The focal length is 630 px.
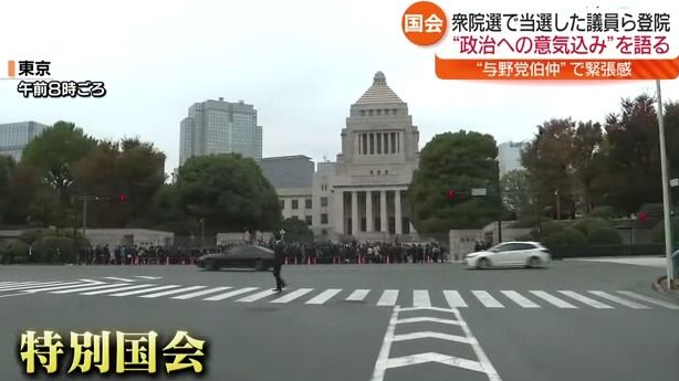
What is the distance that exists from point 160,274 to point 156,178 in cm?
4077

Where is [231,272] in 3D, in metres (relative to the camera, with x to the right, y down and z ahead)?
(-5.16, 3.92, 30.09)

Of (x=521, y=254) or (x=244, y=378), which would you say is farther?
(x=521, y=254)

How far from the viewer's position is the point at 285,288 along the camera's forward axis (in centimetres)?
1975

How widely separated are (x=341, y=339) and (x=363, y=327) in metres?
1.40

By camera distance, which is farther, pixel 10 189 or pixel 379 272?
pixel 10 189

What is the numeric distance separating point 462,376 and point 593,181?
5252 cm

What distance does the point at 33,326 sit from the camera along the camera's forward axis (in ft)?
36.2

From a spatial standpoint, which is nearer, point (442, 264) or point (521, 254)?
point (521, 254)

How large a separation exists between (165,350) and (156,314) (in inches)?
286

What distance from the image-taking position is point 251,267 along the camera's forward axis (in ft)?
103

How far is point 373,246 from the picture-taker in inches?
1721

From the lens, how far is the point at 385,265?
37361 millimetres

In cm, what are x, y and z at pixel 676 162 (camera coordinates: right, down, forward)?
(2684, -220, 4981)

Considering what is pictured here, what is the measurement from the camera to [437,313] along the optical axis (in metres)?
13.0

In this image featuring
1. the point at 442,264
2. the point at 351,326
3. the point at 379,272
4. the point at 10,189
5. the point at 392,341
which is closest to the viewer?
the point at 392,341

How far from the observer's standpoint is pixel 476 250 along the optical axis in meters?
43.6

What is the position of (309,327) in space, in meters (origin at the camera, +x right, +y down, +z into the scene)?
(-0.53, 2.41, 11.04)

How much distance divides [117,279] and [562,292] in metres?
16.5

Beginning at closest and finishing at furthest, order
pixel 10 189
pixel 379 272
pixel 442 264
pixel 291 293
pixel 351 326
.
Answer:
1. pixel 351 326
2. pixel 291 293
3. pixel 379 272
4. pixel 442 264
5. pixel 10 189

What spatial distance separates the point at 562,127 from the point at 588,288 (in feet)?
130

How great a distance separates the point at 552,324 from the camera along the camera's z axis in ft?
37.7

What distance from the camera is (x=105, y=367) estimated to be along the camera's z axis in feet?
19.2
